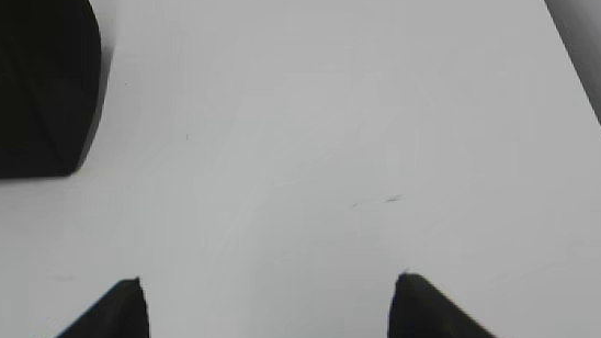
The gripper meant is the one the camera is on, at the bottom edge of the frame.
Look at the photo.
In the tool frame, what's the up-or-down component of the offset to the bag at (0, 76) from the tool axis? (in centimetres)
up 1.5 centimeters
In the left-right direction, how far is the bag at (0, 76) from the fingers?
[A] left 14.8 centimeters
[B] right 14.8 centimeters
[A]
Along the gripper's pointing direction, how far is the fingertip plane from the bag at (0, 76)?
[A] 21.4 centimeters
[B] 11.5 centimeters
[A]
